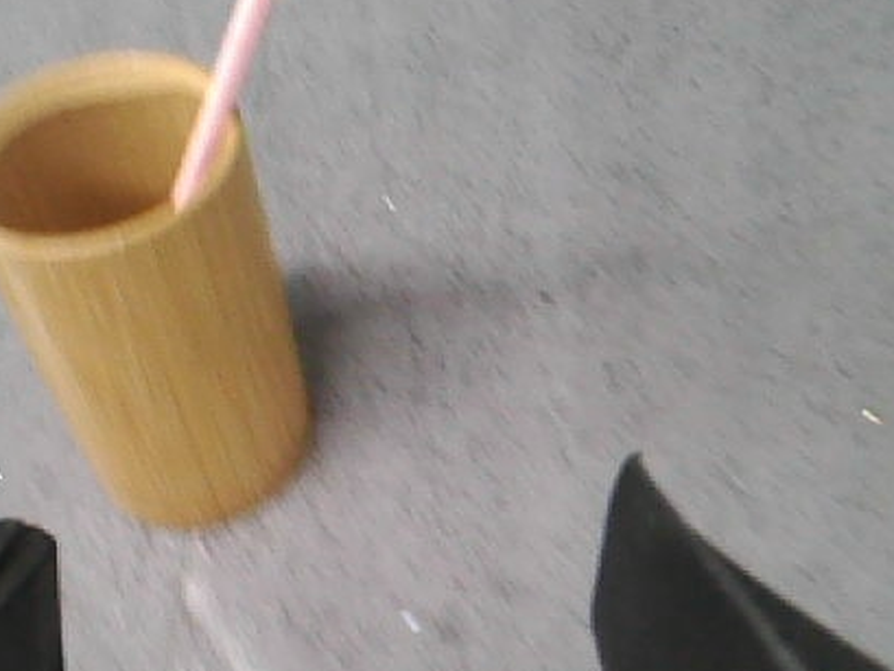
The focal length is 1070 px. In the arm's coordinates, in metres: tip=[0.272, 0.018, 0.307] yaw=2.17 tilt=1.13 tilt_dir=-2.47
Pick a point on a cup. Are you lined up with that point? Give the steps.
Cup: at (147, 307)
Going straight down, the gripper lands: below the picture
Gap right in the picture ≈ -0.059 m
Gap up in the picture ≈ 0.132 m
Picture right, in the arm's axes = (cos(yaw), sin(yaw)) = (cos(2.17), sin(2.17)) = (-0.564, 0.826)
Picture up, in the arm's axes = (-sin(yaw), cos(yaw)) = (-0.826, -0.564)
Move = gap right × picture right + gap up × picture up = -0.059 × (-0.564, 0.826) + 0.132 × (-0.826, -0.564) = (-0.076, -0.123) m
New position = tip + move = (0.272, 0.018) + (-0.076, -0.123) = (0.196, -0.105) m
Distance to move = √((-0.076)² + (-0.123)²) = 0.145 m
Lined up (within 0.02 m)? 0.145 ≥ 0.02, so no
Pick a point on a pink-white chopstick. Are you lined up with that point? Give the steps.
Pink-white chopstick: at (221, 90)
Going straight down, the gripper lands: below the picture
Gap right in the picture ≈ -0.032 m
Gap up in the picture ≈ 0.175 m
Picture right, in the arm's axes = (cos(yaw), sin(yaw)) = (cos(2.17), sin(2.17)) = (-0.564, 0.826)
Picture up, in the arm's axes = (-sin(yaw), cos(yaw)) = (-0.826, -0.564)
Move = gap right × picture right + gap up × picture up = -0.032 × (-0.564, 0.826) + 0.175 × (-0.826, -0.564) = (-0.127, -0.125) m
New position = tip + move = (0.272, 0.018) + (-0.127, -0.125) = (0.145, -0.107) m
Distance to move = √((-0.127)² + (-0.125)²) = 0.178 m
Lined up (within 0.02 m)? 0.178 ≥ 0.02, so no
